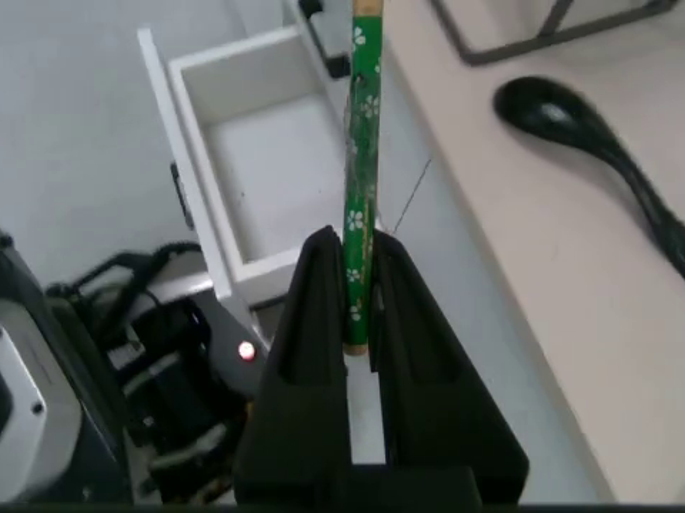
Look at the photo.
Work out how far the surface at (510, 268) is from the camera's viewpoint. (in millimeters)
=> 260 mm
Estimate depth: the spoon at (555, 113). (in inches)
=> 10.5 in
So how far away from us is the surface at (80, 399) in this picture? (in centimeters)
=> 30.6 cm
